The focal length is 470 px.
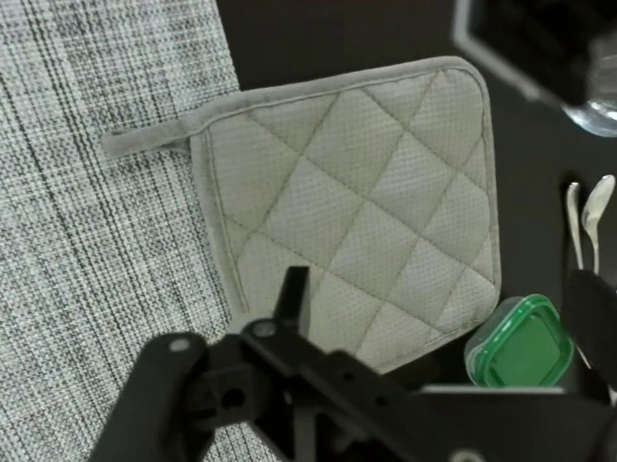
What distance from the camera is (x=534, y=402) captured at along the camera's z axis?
0.293ft

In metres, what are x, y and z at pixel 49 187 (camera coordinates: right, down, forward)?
(-0.122, -0.021, 0.236)

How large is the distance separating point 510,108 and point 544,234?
0.380ft

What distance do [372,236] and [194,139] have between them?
0.125m

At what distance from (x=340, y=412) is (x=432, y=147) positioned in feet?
0.834

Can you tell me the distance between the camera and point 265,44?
0.260 m

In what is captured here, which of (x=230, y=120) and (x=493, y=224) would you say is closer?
(x=230, y=120)

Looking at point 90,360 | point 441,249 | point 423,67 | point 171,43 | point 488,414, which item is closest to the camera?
point 488,414

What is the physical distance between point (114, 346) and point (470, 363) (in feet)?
0.810

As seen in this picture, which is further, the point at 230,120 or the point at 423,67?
the point at 423,67

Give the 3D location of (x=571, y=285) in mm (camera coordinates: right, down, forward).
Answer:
(86, 18, 148)

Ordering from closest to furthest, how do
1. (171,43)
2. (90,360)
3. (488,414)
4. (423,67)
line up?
1. (488,414)
2. (171,43)
3. (90,360)
4. (423,67)

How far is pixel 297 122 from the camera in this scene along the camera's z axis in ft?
0.874

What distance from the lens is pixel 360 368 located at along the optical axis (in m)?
0.091

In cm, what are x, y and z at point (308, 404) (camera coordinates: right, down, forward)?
(0.0, 3.4, 9.3)

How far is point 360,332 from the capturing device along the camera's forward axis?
0.318 metres

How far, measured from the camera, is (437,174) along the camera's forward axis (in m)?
0.315

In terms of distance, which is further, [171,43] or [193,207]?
[193,207]

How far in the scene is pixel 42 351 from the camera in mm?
250

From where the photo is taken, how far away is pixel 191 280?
273 millimetres

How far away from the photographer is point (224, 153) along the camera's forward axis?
0.835 ft

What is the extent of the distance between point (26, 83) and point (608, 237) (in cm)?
45.3

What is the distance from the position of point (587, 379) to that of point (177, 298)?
0.406 m
